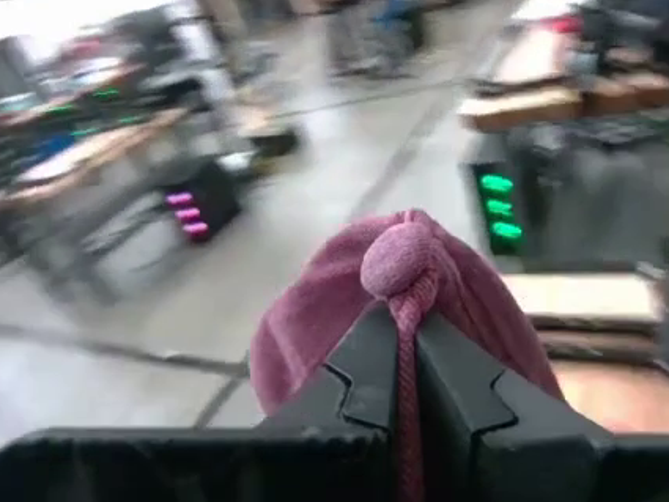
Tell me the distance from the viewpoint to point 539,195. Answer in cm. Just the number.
217.9
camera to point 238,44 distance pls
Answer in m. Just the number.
5.198
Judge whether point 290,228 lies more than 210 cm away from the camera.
yes
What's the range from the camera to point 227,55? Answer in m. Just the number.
5.122
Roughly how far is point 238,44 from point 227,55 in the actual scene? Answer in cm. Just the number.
18.8
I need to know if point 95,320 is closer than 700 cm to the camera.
yes
